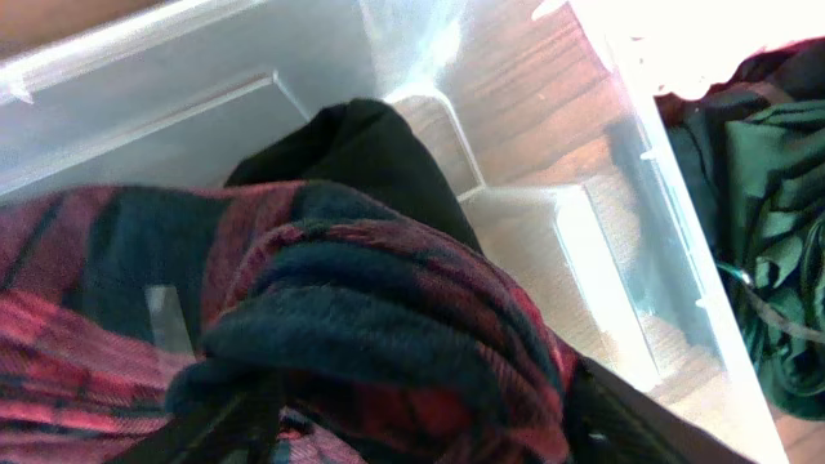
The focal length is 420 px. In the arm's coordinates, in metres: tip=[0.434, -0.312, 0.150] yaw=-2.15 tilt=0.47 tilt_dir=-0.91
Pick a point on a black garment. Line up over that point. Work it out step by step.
Black garment: at (356, 148)
Where the gripper would land: (411, 380)
Error right in the picture ≈ -0.010 m
Error up in the picture ≈ 0.072 m
Picture right, in the arm's axes = (cos(yaw), sin(yaw)) = (cos(-2.15), sin(-2.15)) = (-0.547, -0.837)
Picture up, in the arm's axes = (-sin(yaw), cos(yaw)) = (0.837, -0.547)
Move = error right × picture right + error up × picture up = -0.010 × (-0.547, -0.837) + 0.072 × (0.837, -0.547) = (0.066, -0.031) m
Target = tip + move = (0.434, -0.312) + (0.066, -0.031) = (0.500, -0.343) m
Length of the move = √(0.066² + (-0.031)²) = 0.073 m
Lined up already (within 0.02 m)? 0.073 ≥ 0.02, so no
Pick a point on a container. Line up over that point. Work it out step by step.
Container: at (150, 101)
Where the gripper would land: (411, 380)
Error right in the picture ≈ -0.074 m
Error up in the picture ≈ 0.072 m
Picture right, in the arm's axes = (cos(yaw), sin(yaw)) = (cos(-2.15), sin(-2.15)) = (-0.547, -0.837)
Picture up, in the arm's axes = (-sin(yaw), cos(yaw)) = (0.837, -0.547)
Move = error right × picture right + error up × picture up = -0.074 × (-0.547, -0.837) + 0.072 × (0.837, -0.547) = (0.101, 0.023) m
Target = tip + move = (0.434, -0.312) + (0.101, 0.023) = (0.535, -0.289) m
Length of the move = √(0.101² + 0.023²) = 0.104 m
Lined up already (within 0.02 m)? 0.104 ≥ 0.02, so no
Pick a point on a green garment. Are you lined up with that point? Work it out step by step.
Green garment: at (777, 139)
Where the gripper would land: (411, 380)
Error right in the picture ≈ 0.215 m
Error up in the picture ≈ 0.084 m
Picture right, in the arm's axes = (cos(yaw), sin(yaw)) = (cos(-2.15), sin(-2.15)) = (-0.547, -0.837)
Picture up, in the arm's axes = (-sin(yaw), cos(yaw)) = (0.837, -0.547)
Move = error right × picture right + error up × picture up = 0.215 × (-0.547, -0.837) + 0.084 × (0.837, -0.547) = (-0.047, -0.226) m
Target = tip + move = (0.434, -0.312) + (-0.047, -0.226) = (0.387, -0.538) m
Length of the move = √((-0.047)² + (-0.226)²) = 0.231 m
Lined up (within 0.02 m)? 0.231 ≥ 0.02, so no
